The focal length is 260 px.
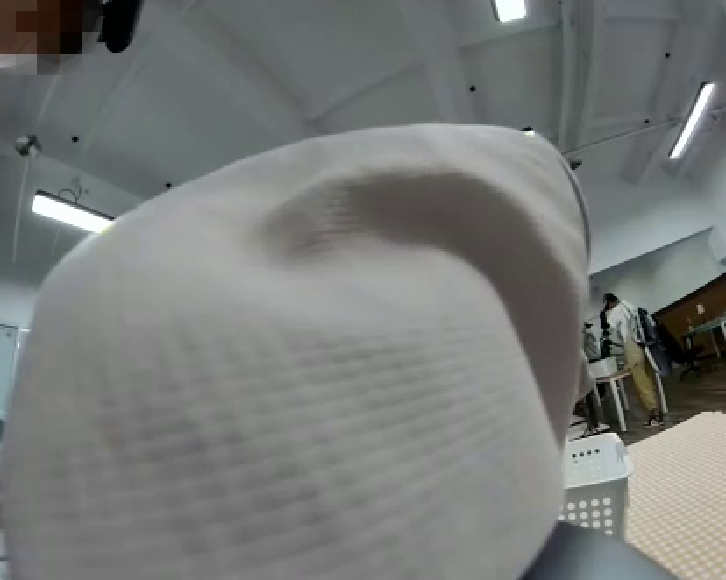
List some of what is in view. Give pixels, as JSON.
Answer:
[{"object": "cloth", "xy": [306, 454]}, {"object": "basket", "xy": [600, 480]}]

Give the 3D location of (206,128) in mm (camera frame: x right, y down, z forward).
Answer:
(-1415, -1612, 2156)

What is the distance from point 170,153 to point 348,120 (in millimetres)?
1797

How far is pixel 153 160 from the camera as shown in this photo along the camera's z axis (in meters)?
2.150

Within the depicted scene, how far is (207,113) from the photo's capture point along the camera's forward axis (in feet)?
6.730

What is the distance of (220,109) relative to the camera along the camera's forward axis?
2.071 metres

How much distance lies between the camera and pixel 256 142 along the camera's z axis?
8.074 feet

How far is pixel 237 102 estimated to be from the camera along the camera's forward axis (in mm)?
2083

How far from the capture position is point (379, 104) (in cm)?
250.9

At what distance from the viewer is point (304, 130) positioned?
2.508 m

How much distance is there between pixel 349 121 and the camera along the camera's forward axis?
2607 millimetres

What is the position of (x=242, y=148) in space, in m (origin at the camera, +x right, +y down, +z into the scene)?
(-1.155, -1.487, 2.445)
